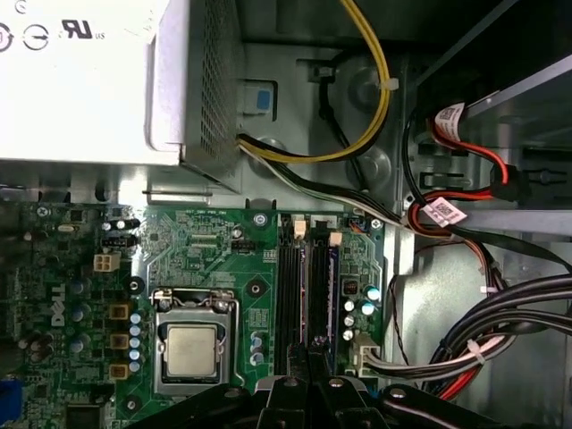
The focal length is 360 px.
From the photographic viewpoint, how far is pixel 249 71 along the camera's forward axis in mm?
230

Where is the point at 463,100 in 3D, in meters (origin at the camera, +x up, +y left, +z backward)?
(0.055, -0.083, -0.163)

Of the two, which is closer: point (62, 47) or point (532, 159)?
point (62, 47)

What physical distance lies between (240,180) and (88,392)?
163 millimetres

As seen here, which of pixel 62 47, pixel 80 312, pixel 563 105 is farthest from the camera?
pixel 80 312

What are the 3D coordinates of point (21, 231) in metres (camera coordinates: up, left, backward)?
(-0.008, 0.161, -0.215)

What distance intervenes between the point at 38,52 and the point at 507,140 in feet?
0.758

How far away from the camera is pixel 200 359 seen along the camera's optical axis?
21.6cm

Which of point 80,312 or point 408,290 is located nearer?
point 80,312

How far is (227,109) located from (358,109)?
112mm

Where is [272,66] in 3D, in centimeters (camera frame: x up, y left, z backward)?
(10.0, 0.8, -23.1)

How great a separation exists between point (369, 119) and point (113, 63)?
18.5 cm

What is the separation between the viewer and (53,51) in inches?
3.03

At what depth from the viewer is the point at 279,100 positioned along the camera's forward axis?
232mm

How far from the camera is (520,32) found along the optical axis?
5.22 inches

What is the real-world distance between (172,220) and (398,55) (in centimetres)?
18.0

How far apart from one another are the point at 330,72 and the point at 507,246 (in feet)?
0.472

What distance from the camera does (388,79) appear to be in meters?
0.156

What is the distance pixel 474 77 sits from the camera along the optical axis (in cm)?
16.2

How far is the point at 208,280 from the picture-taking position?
0.727 feet

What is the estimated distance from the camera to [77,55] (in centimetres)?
7.7

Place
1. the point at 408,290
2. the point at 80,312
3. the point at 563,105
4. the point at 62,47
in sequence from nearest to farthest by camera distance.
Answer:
the point at 62,47 → the point at 563,105 → the point at 80,312 → the point at 408,290
